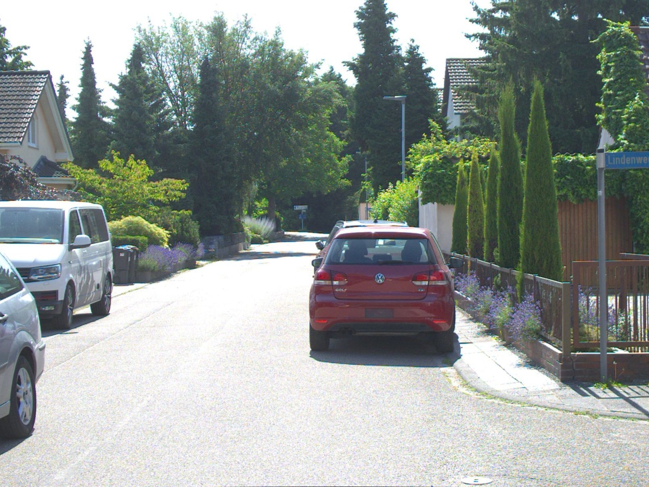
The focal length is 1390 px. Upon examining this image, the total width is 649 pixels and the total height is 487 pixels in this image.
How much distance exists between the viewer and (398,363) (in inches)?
612

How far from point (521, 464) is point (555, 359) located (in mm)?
5197

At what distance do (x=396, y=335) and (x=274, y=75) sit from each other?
48.7m

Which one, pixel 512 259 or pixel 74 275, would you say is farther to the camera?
pixel 74 275

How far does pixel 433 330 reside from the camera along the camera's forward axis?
16078 millimetres

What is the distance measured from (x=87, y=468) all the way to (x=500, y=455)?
8.94 feet

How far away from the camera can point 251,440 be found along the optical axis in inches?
387

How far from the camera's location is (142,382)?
13.6 meters

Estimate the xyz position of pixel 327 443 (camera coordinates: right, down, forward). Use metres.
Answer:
(0.02, 1.40, 9.84)

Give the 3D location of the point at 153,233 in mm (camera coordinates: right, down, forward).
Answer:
(-4596, -249, 37256)

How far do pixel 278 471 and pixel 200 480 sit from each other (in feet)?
1.75

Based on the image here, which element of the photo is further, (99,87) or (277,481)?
(99,87)

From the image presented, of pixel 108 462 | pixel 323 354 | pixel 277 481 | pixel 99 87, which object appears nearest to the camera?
pixel 277 481

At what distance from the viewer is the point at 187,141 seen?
61.8 metres

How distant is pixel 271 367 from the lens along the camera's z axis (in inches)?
585

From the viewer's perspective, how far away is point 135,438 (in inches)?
395

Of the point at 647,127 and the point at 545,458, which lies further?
the point at 647,127

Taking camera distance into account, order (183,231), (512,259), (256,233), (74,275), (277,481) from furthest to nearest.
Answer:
1. (256,233)
2. (183,231)
3. (74,275)
4. (512,259)
5. (277,481)

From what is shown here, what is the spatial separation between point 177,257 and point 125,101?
75.5 ft

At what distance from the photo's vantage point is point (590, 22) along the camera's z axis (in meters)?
53.7

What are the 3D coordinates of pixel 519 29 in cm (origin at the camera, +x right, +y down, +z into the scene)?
(760, -830, 5410)

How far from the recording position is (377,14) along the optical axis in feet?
223

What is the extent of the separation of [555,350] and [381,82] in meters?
53.0
